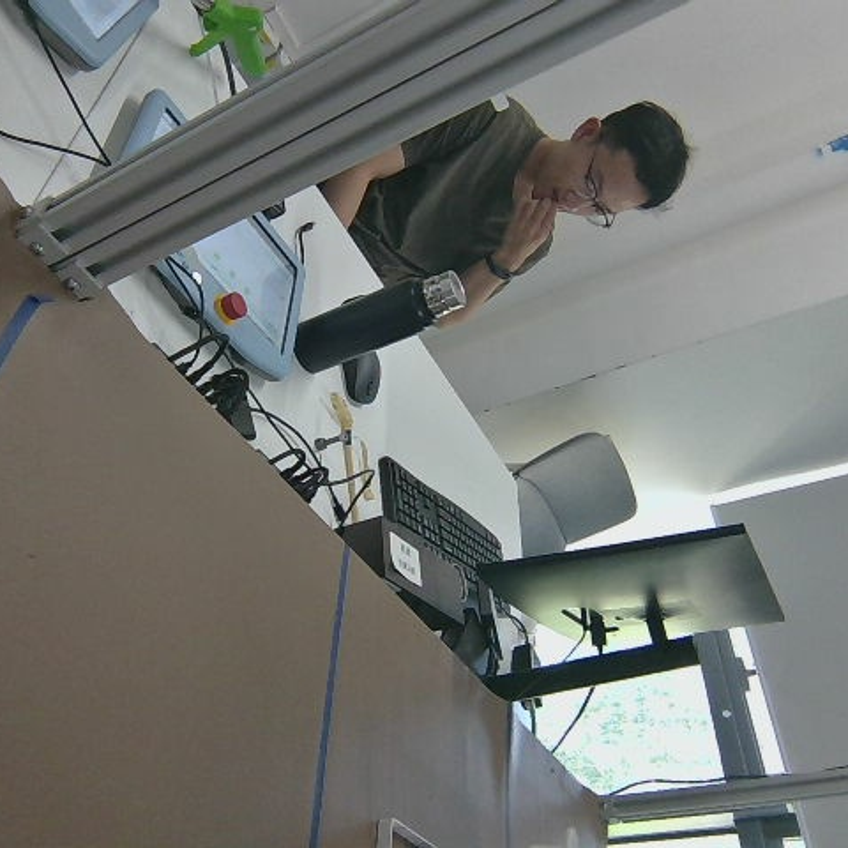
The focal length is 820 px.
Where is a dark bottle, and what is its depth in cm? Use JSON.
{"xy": [387, 317], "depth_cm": 102.0}
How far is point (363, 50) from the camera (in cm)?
43.4
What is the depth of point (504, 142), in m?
1.65
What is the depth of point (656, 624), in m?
1.15
